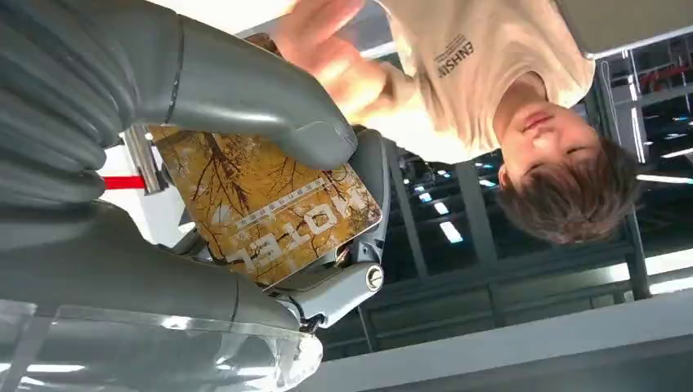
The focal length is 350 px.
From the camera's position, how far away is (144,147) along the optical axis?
1.353m

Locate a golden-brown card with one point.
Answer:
[262, 205]

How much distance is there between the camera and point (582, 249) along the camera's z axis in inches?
129.09

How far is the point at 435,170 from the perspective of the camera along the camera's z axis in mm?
3605

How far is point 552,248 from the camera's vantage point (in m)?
3.337
